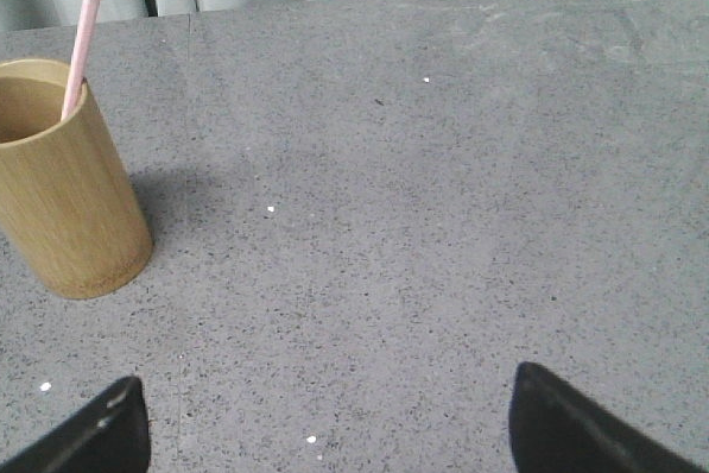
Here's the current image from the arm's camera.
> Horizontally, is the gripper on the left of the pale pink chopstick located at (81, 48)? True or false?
false
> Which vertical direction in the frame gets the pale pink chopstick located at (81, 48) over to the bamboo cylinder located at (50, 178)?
down
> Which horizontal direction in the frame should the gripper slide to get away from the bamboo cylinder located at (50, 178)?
right
